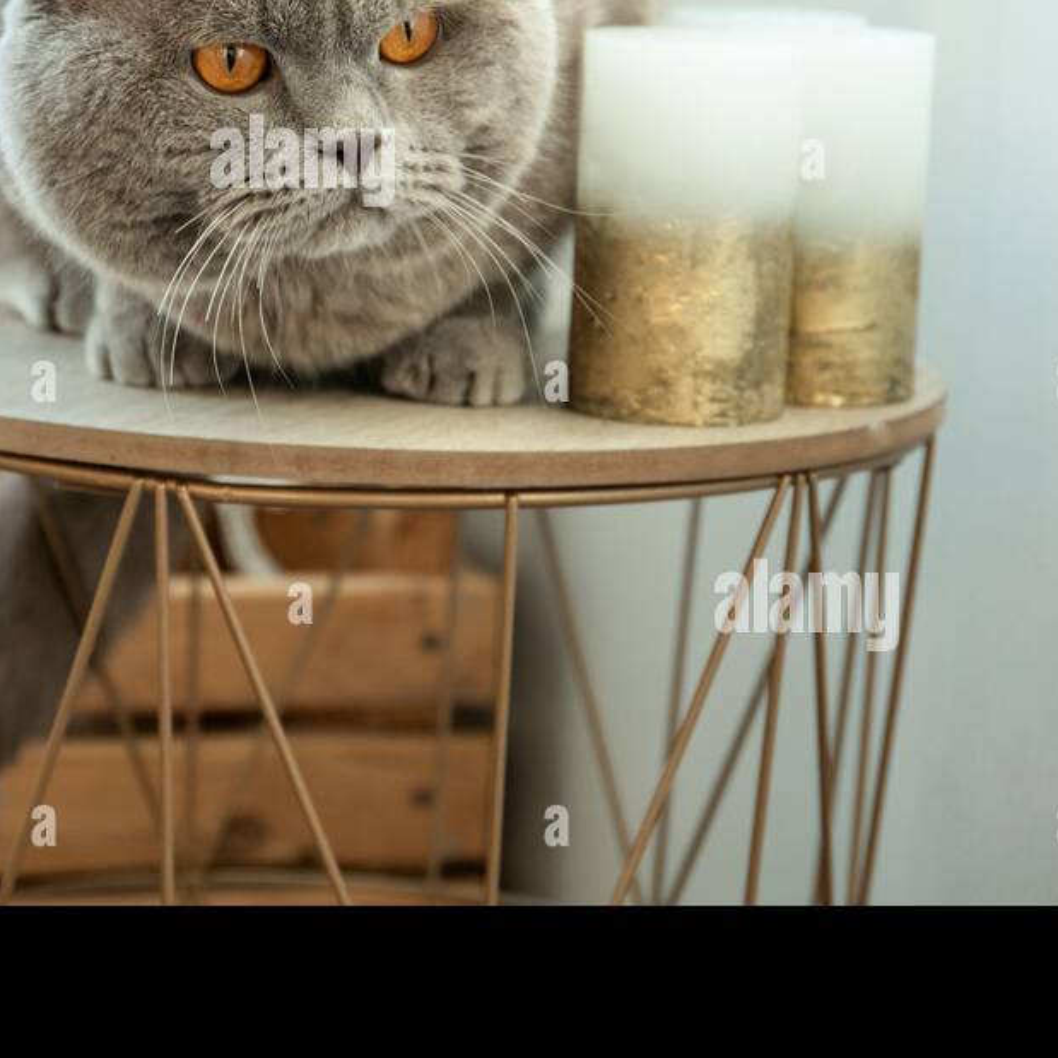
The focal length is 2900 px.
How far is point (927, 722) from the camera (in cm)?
111.5
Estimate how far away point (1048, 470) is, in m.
1.050
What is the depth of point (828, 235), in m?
0.974
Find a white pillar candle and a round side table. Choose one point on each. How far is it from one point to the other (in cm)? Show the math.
White pillar candle: at (682, 228), depth ≈ 93.4 cm
Round side table: at (293, 464), depth ≈ 88.8 cm
Difference across the image ≈ 14.5 cm
Depth difference = 93.4 − 88.8 = 4.6 cm
Total distance = √(difference across the image² + depth difference²) = √(14.5² + 4.6²) = 15.2 cm
